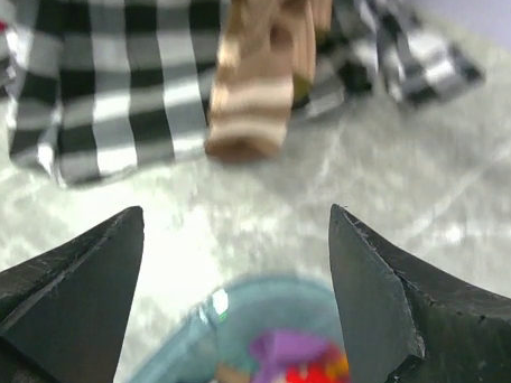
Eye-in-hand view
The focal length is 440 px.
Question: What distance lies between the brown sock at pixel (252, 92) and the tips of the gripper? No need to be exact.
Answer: 26 centimeters

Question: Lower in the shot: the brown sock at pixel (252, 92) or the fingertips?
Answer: the fingertips

